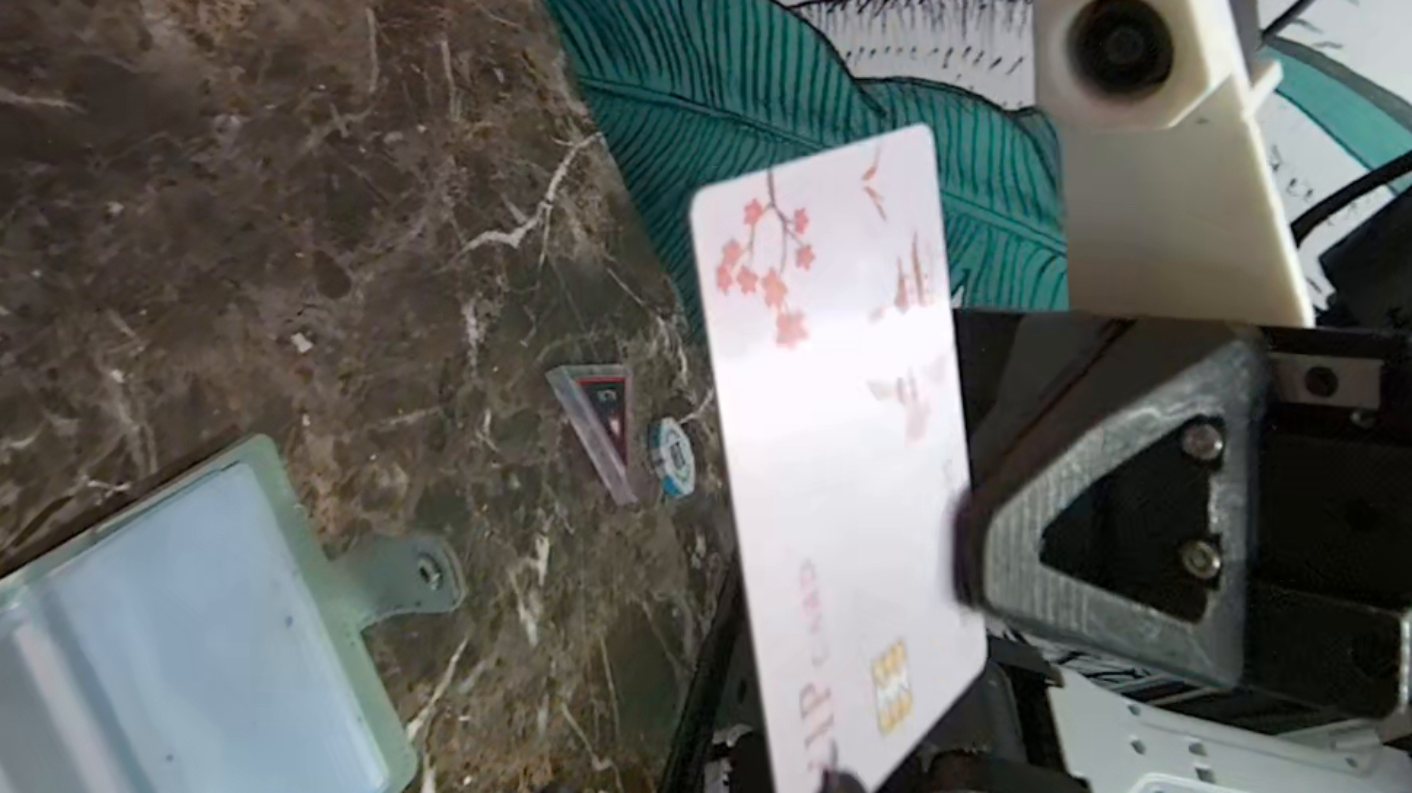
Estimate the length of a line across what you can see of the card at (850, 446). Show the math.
Real size ≈ 8.5 cm
Edge pixels: (807, 157), (897, 763)
Size in the image = √((897 - 807)² + (763 - 157)²) = 613 px
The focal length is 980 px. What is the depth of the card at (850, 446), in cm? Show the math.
Distance from the camera = focal length · real size / size in the image = 980 · 8.5 / 613 = 13.6 cm
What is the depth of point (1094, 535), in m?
0.199
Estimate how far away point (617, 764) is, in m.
0.394
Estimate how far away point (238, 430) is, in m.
0.280
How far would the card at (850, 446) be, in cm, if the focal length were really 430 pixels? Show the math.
Distance from the camera = focal length · real size / size in the image = 430 · 8.5 / 613 = 6.0 cm
